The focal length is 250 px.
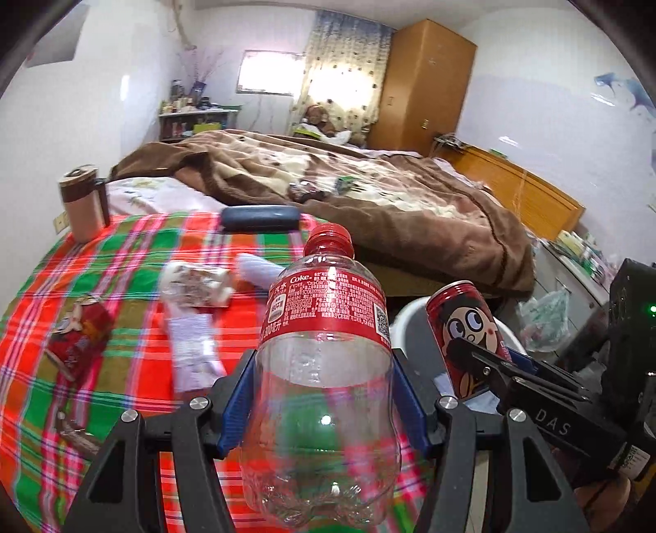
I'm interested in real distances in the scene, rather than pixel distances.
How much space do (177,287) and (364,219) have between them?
0.538 m

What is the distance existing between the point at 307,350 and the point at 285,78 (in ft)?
9.291

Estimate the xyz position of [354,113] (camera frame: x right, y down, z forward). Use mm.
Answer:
(303, -1819, 2174)

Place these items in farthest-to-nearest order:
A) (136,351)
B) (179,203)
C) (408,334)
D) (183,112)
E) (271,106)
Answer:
(271,106) > (183,112) > (179,203) > (408,334) > (136,351)

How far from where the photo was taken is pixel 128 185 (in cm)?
56.1

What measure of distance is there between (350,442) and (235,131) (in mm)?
1850

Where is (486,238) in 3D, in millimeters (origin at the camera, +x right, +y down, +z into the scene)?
(613, -188, 808)

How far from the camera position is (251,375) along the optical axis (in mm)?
95

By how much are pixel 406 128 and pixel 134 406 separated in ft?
7.427

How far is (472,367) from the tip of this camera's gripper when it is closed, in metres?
0.094

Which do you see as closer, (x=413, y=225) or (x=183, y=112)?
(x=413, y=225)

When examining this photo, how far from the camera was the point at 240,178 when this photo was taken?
739 mm

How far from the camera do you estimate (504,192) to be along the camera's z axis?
122.5 centimetres

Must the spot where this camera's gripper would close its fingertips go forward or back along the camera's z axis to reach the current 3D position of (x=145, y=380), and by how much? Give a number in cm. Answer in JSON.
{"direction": "forward", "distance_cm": 4.7}

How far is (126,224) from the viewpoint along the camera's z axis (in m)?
0.358

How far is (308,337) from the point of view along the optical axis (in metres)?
0.087

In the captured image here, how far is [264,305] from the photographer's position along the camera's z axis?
28.4 centimetres

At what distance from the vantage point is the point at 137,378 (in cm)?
17.6

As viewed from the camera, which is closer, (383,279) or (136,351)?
(136,351)

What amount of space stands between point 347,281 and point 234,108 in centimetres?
274.1

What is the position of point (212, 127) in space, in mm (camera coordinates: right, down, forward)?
(-1008, -1439, 1764)

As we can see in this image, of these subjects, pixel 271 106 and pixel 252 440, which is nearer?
pixel 252 440

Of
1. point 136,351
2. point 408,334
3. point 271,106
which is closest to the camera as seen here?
point 136,351

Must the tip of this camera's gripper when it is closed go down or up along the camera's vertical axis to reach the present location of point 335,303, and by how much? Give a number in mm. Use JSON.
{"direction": "up", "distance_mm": 29}

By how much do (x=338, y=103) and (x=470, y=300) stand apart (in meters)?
2.738

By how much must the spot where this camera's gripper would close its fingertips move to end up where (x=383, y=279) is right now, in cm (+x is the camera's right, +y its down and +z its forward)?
(17.4, -6.0, 61.3)

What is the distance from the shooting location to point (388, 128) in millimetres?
1943
